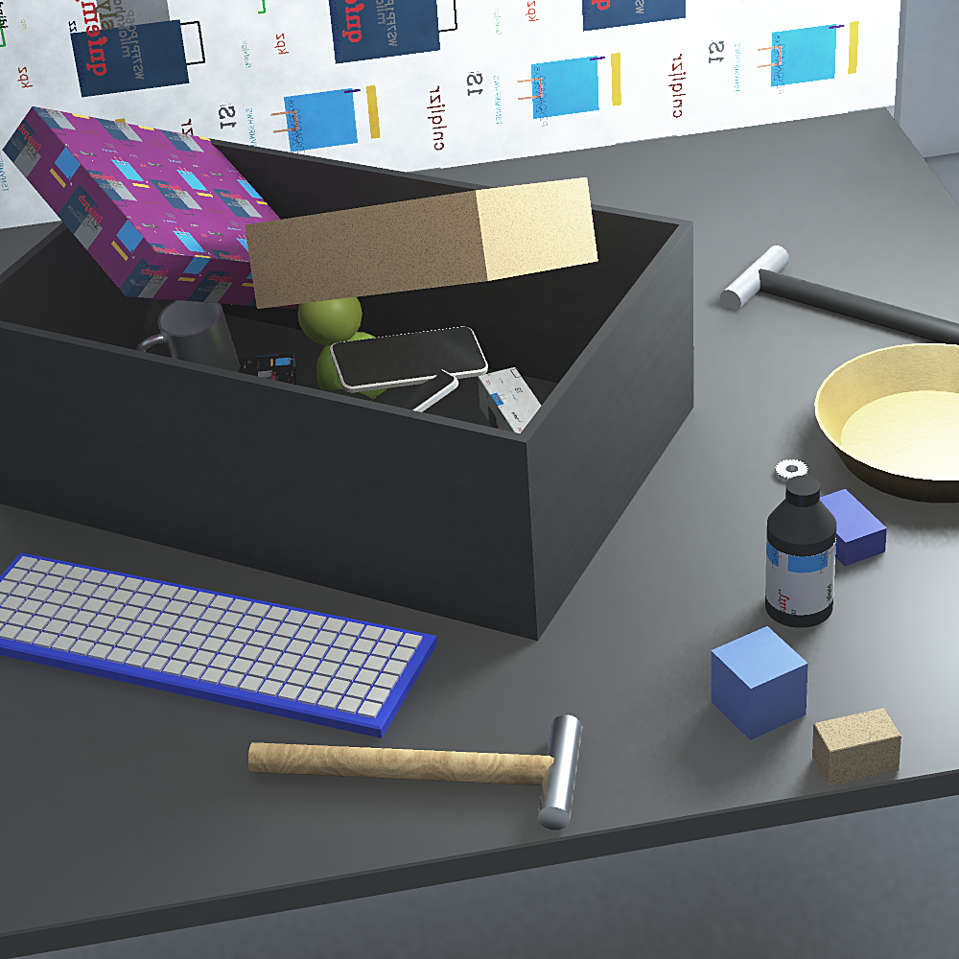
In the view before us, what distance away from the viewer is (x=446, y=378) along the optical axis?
215.2cm

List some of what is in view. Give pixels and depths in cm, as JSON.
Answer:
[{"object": "hammer", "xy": [831, 299], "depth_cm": 238.3}, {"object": "block", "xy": [854, 528], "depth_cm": 204.0}]

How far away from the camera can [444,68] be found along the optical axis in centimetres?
264.8

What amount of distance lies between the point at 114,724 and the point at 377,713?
23.5 cm

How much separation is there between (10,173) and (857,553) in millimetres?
1174

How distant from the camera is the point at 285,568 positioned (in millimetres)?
2073

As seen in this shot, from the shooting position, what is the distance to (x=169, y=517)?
2103mm

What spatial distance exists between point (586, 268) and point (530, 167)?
20.92 inches

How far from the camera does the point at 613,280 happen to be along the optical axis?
2207 millimetres

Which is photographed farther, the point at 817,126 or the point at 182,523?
the point at 817,126

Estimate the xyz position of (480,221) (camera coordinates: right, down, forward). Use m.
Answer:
(0.001, -0.230, 1.946)

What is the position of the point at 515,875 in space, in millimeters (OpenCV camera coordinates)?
(43, 471, 2603)

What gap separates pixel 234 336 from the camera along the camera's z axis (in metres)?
2.429

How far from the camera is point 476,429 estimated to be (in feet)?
6.143

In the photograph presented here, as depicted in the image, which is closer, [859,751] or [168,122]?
[859,751]

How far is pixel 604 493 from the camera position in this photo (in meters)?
2.065

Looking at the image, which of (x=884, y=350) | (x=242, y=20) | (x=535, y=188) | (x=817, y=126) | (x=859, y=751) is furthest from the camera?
(x=817, y=126)

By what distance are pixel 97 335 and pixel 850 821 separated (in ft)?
3.533
